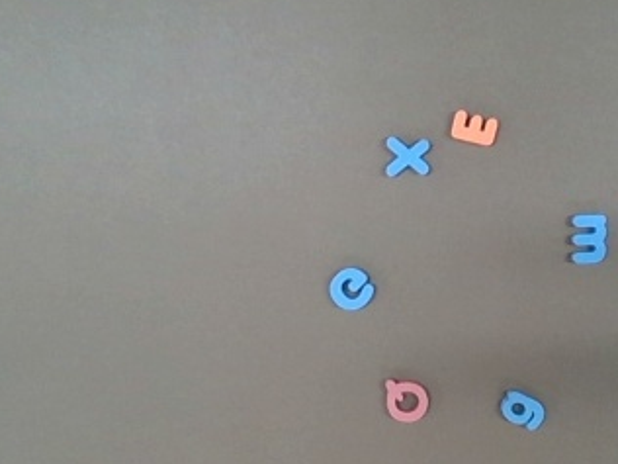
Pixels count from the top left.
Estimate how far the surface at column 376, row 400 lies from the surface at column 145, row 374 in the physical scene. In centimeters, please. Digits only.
18.5

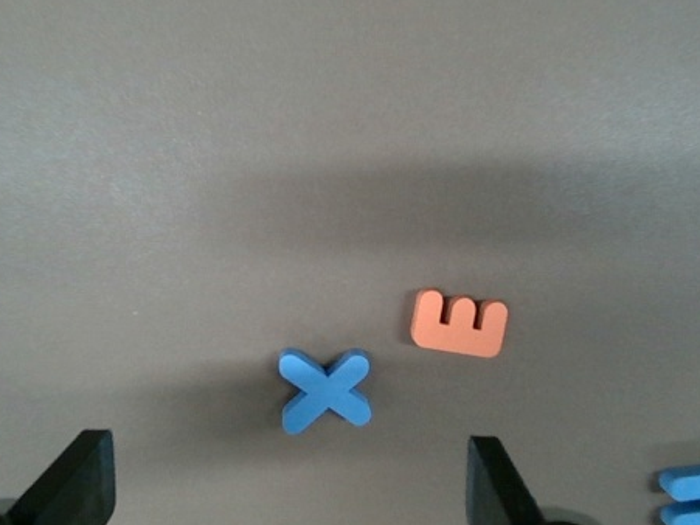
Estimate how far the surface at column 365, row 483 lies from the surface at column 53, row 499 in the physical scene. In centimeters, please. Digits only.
13.4

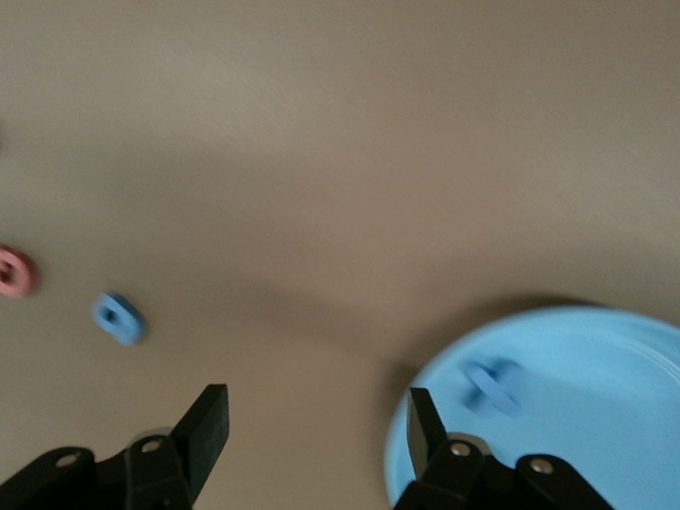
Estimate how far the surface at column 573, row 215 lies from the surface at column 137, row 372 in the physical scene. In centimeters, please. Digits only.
29.8

